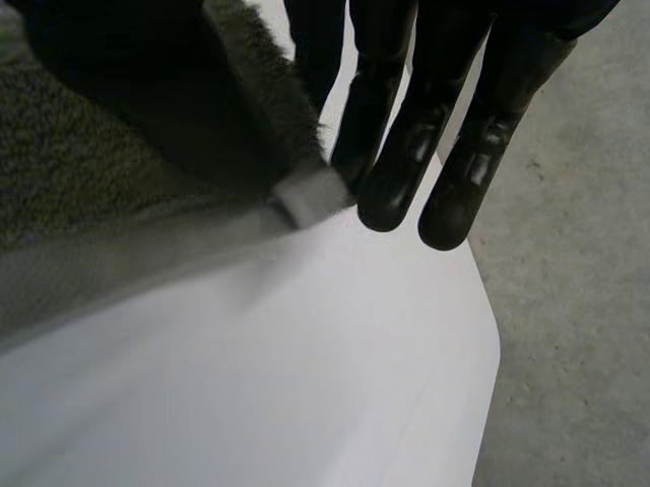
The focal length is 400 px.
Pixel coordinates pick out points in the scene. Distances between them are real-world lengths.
Prompt: I want to know how far pixel (600, 197) is from pixel (600, 142). Don't use digits.
Response: Six centimetres.

Prompt: Determine whether pixel (577, 280) is positioned at a distance of less than 21 centimetres from the camera.
Response: No.

Prompt: Looking at this photo, what's the depth of pixel (600, 142)? Don't use digits.
Response: Forty-five centimetres.

Prompt: checking depth order, pixel (540, 436) or pixel (600, 197) nearer the camera?
Response: Pixel (600, 197).

Prompt: How far apart, point to point, are pixel (609, 237) and pixel (581, 165)? Don't use digits.
Response: Ten centimetres.

